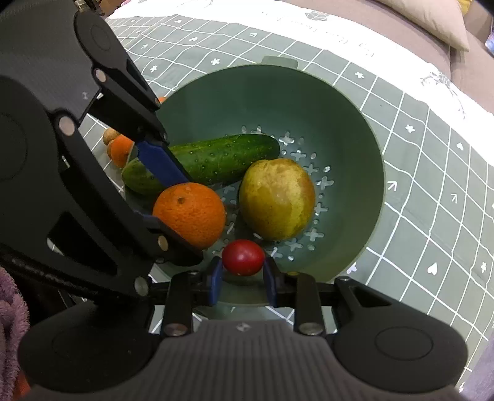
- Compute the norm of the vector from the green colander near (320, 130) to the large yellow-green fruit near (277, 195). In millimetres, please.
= 90
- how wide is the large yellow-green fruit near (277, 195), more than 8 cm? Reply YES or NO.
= NO
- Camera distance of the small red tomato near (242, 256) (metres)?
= 0.140
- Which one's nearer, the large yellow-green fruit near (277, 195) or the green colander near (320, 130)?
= large yellow-green fruit
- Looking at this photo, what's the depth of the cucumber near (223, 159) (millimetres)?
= 180
